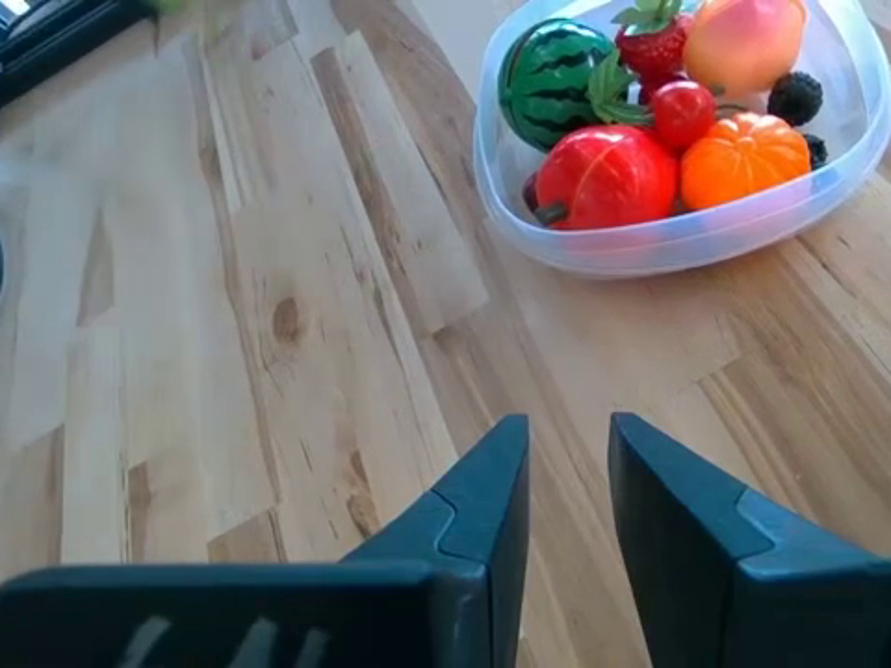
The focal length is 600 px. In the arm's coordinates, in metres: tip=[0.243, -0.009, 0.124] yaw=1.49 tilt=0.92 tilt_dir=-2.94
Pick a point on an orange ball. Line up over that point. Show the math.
Orange ball: pixel (748, 156)
Going straight down, the gripper lands at: (671, 562)
Offset right in the image ≈ 0.056 m
Offset up in the image ≈ 0.155 m
Image right, in the arm's axes = (cos(yaw), sin(yaw)) = (cos(1.49), sin(1.49)) = (0.081, 0.997)
Image up, in the arm's axes = (-sin(yaw), cos(yaw)) = (-0.997, 0.081)
Move = offset right × image right + offset up × image up = 0.056 × (0.081, 0.997) + 0.155 × (-0.997, 0.081) = (-0.150, 0.068) m
Goal = tip + move = (0.243, -0.009) + (-0.150, 0.068) = (0.093, 0.059) m
Length of the move = √((-0.150)² + 0.068²) = 0.165 m
Lined up before moving (within 0.02 m)? 0.165 ≥ 0.02, so no
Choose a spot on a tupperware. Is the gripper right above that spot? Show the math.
Tupperware: pixel (695, 240)
Going straight down, the gripper lands at: (671, 562)
Offset right in the image ≈ 0.027 m
Offset up in the image ≈ 0.122 m
Image right, in the arm's axes = (cos(yaw), sin(yaw)) = (cos(1.49), sin(1.49)) = (0.081, 0.997)
Image up, in the arm's axes = (-sin(yaw), cos(yaw)) = (-0.997, 0.081)
Move = offset right × image right + offset up × image up = 0.027 × (0.081, 0.997) + 0.122 × (-0.997, 0.081) = (-0.119, 0.037) m
Goal = tip + move = (0.243, -0.009) + (-0.119, 0.037) = (0.124, 0.028) m
Length of the move = √((-0.119)² + 0.037²) = 0.125 m
Lined up (within 0.02 m)? 0.125 ≥ 0.02, so no
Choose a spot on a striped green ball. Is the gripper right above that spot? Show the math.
Striped green ball: pixel (557, 52)
Going straight down, the gripper lands at: (671, 562)
Offset right in the image ≈ -0.019 m
Offset up in the image ≈ 0.222 m
Image right, in the arm's axes = (cos(yaw), sin(yaw)) = (cos(1.49), sin(1.49)) = (0.081, 0.997)
Image up, in the arm's axes = (-sin(yaw), cos(yaw)) = (-0.997, 0.081)
Move = offset right × image right + offset up × image up = -0.019 × (0.081, 0.997) + 0.222 × (-0.997, 0.081) = (-0.223, -0.001) m
Goal = tip + move = (0.243, -0.009) + (-0.223, -0.001) = (0.020, -0.010) m
Length of the move = √((-0.223)² + (-0.001)²) = 0.223 m
Lined up (within 0.02 m)? 0.223 ≥ 0.02, so no
